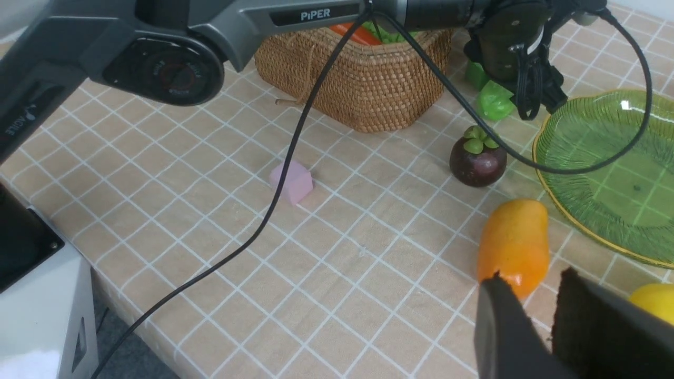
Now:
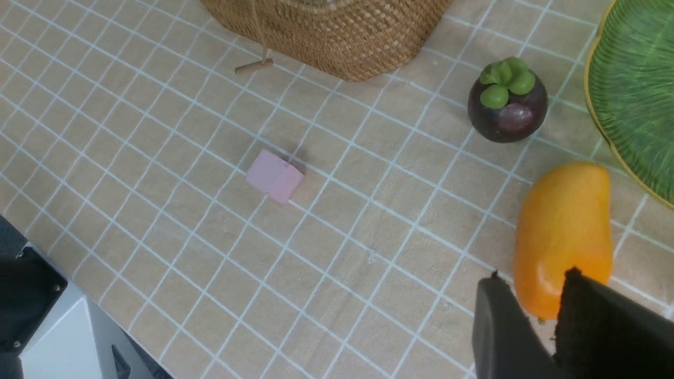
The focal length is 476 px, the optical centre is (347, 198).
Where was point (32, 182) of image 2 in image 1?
[50, 157]
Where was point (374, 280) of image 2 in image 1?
[363, 269]
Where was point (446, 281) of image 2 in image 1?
[421, 276]
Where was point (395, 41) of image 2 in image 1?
[403, 104]
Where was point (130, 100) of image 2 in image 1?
[166, 113]
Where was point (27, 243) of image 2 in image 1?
[30, 206]
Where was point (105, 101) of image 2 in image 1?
[141, 109]
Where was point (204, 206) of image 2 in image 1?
[220, 198]
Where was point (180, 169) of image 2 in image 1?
[203, 168]
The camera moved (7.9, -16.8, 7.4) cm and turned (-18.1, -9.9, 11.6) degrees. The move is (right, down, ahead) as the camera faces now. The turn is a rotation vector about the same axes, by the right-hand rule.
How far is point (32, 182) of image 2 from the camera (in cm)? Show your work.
Same point in image 1: (50, 157)
Lens distortion: small
Corrected for the turn = (50, 157) rotated by (18.1, 9.9, -11.6) degrees = (124, 61)
Shift in y = 61 - 182 = -121 px
Pixels from centre = 61 - 198 = -137 px
Depth = (focal length * move down - pixels from centre * move ahead) / shift = (476 * (-16.8) - (-137) * 7.4) / (-121) = (-7996.8 - (-1013.8)) / (-121) = -6983 / (-121) = 57.7 cm
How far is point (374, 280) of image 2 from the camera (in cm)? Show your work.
Same point in image 1: (363, 269)
Lens distortion: small
Corrected for the turn = (363, 269) rotated by (18.1, 9.9, -11.6) degrees = (446, 104)
Shift in y = 104 - 280 = -176 px
Pixels from centre = 104 - 198 = -94 px
Depth = (focal length * move down - pixels from centre * move ahead) / shift = (476 * (-16.8) - (-94) * 7.4) / (-176) = (-7996.8 - (-695.6)) / (-176) = -7301.2 / (-176) = 41.5 cm
